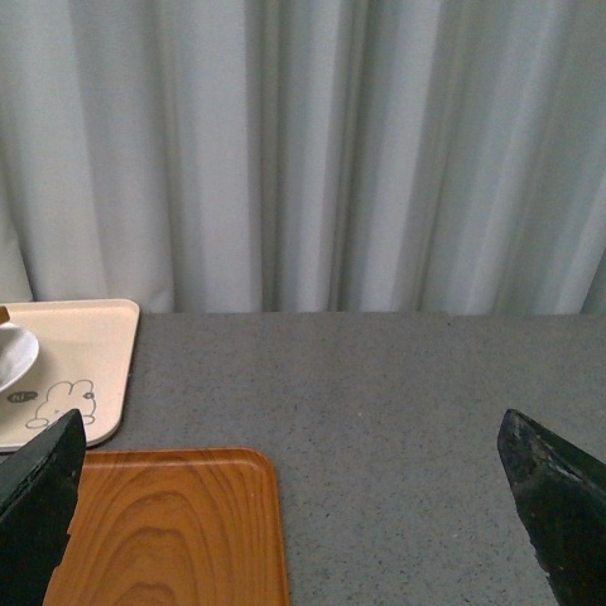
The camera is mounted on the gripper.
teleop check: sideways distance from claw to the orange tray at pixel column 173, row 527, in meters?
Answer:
left by 0.061 m
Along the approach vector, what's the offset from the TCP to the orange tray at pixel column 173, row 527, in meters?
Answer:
around 0.180 m
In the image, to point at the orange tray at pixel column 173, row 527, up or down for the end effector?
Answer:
down
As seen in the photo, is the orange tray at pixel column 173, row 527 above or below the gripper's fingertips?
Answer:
below
